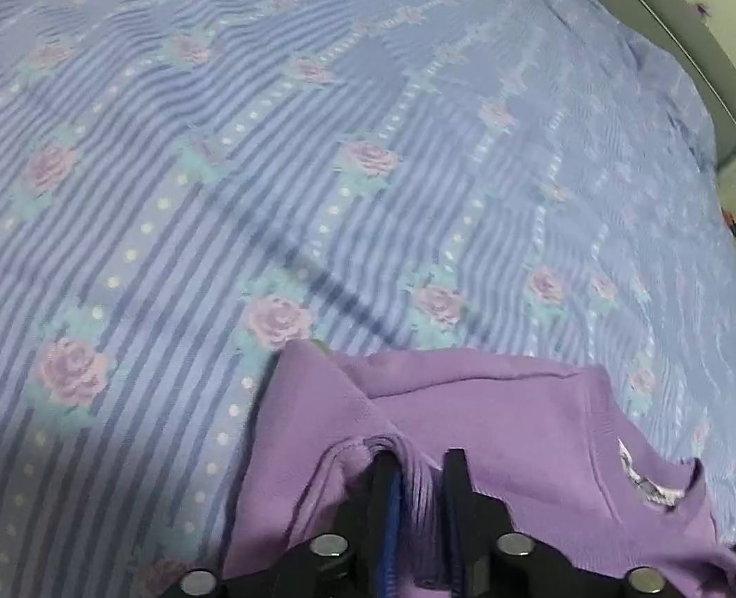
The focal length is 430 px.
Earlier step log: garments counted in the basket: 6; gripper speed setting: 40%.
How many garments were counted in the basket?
6 garments
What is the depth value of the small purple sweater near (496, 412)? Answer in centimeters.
~14.5 cm
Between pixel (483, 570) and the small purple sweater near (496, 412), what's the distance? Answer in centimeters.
~8.6 cm
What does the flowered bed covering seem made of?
woven fabric
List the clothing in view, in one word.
sweater
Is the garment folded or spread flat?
folded
